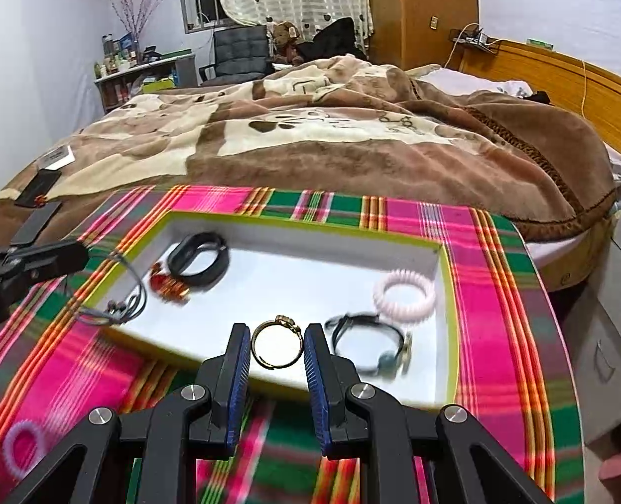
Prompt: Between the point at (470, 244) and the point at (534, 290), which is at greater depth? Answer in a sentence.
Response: Seen from the camera, of the point at (470, 244) and the point at (534, 290) the further one is the point at (470, 244).

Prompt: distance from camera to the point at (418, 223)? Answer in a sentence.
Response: The picture puts the point at (418, 223) at a depth of 13.3 inches.

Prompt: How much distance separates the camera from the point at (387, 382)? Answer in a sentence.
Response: From the viewpoint of this photo, the point at (387, 382) is 7.6 inches away.

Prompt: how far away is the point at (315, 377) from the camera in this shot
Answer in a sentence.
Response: The estimated depth of the point at (315, 377) from the camera is 3.7 inches.

